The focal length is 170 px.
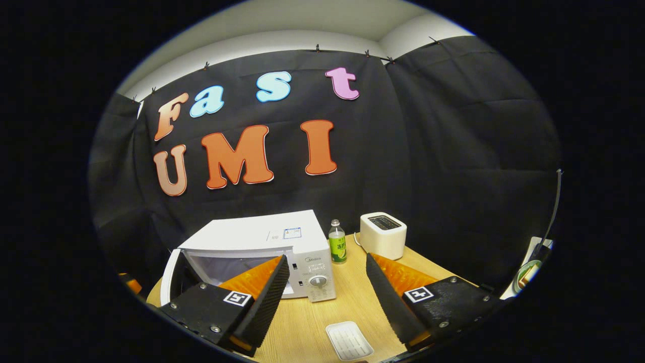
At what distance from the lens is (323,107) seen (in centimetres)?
78.2

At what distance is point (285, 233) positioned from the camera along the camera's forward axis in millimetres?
402

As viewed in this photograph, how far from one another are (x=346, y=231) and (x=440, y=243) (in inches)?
24.46

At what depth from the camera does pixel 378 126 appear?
87.4 cm

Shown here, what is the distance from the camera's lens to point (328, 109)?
791mm

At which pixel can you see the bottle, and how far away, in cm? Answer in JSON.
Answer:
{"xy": [337, 247], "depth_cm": 55.4}

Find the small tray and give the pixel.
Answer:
[348,341]

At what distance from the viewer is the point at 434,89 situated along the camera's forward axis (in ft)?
2.024

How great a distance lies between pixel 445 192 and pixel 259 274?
3.154ft

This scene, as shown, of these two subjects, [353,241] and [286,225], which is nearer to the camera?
[286,225]

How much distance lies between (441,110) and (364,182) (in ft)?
2.268

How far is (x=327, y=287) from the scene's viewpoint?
33.6 centimetres

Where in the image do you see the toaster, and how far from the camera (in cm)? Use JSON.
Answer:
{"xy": [383, 235], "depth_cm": 50.5}

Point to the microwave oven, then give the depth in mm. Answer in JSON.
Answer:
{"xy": [262, 237], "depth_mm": 389}

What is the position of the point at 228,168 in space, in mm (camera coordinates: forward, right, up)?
(695, -478, 98)

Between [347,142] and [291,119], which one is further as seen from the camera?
[347,142]

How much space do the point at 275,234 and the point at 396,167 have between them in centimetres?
84.5

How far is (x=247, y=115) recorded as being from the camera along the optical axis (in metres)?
0.682

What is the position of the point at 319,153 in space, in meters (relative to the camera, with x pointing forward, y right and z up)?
(0.811, -0.024, 0.186)

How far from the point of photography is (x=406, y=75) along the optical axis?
75.9 centimetres

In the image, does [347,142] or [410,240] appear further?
[410,240]
